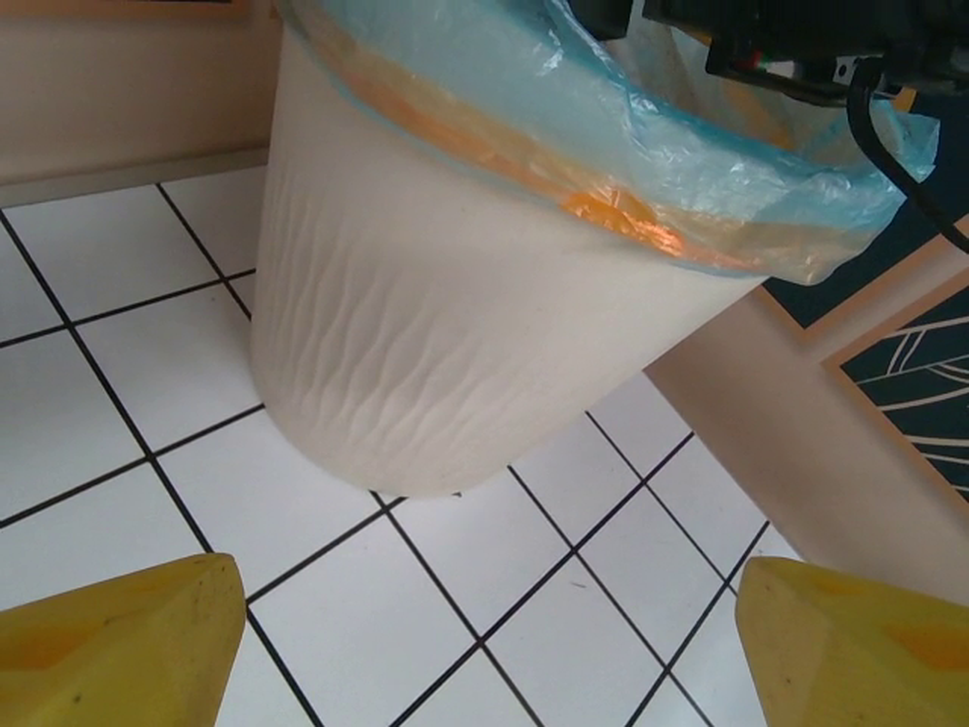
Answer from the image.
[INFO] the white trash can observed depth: 23 cm
